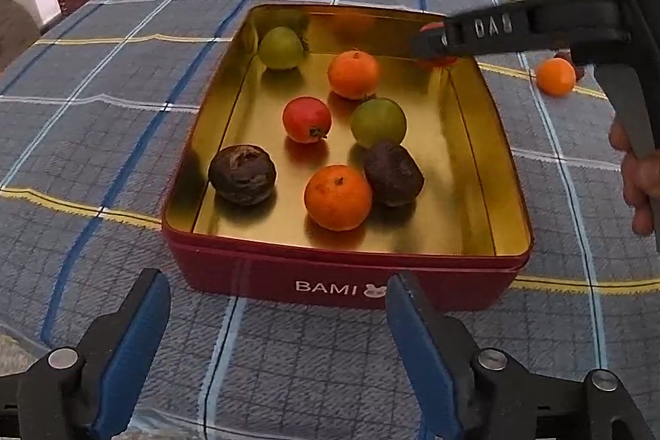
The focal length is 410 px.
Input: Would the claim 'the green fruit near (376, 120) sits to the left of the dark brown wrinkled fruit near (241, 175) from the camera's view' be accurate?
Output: no
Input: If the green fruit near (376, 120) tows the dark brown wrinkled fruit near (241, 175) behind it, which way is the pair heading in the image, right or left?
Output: right
